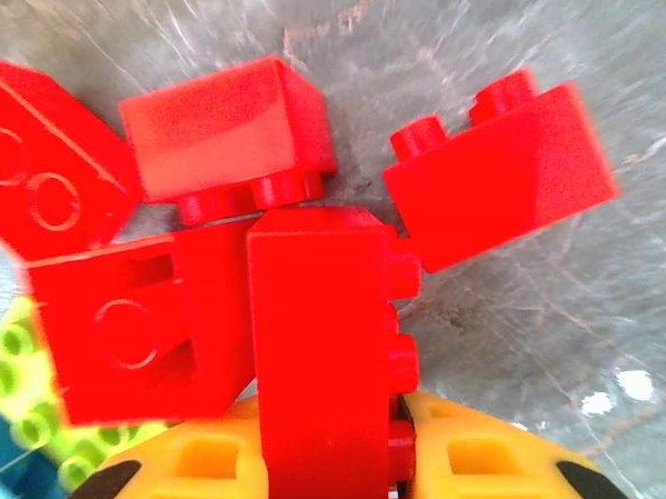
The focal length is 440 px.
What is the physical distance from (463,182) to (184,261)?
46mm

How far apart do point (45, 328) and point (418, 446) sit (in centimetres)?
6.8

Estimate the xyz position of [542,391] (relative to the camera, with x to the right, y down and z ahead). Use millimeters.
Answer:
(50, 34, 101)

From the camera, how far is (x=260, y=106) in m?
0.074

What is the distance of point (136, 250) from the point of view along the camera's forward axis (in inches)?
2.85

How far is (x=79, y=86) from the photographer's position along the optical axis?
0.117 meters

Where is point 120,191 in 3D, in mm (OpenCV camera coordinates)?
(-45, -12, 94)

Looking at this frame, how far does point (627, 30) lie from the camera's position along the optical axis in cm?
8.7

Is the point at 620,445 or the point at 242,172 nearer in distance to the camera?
the point at 242,172

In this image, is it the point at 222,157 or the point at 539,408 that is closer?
the point at 222,157

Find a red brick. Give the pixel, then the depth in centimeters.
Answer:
[320, 355], 6.2 centimeters

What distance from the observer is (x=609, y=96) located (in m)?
0.089

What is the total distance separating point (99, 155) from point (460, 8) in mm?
85

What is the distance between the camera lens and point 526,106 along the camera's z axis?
65 mm

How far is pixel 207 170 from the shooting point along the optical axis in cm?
7.9

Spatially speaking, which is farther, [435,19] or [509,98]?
[435,19]

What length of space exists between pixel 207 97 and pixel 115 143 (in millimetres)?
40

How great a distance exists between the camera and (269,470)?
6.3 centimetres
